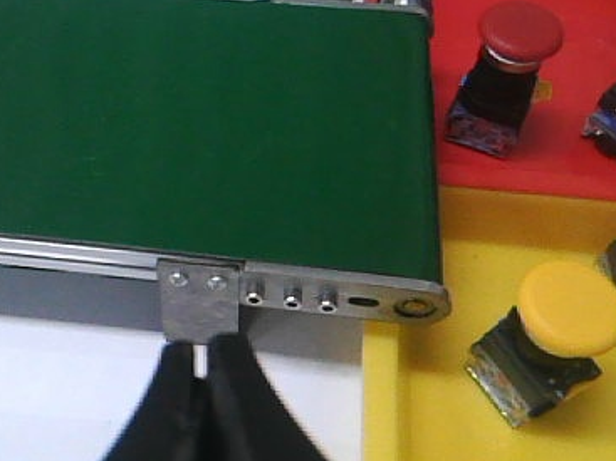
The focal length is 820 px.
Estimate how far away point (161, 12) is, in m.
0.402
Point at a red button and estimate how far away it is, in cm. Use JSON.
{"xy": [522, 31], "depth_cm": 37.7}
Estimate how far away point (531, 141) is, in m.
0.434
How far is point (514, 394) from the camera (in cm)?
33.0
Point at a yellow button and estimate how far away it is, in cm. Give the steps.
Pixel: (569, 307)
Opposite edges: (572, 262), (572, 356)
Apparent span = 356 - 262 = 94 px
Real span ~ 3.5 cm
Distance from the camera = focal length * real span / apparent span = 820 * 3.5 / 94 = 30.5 cm
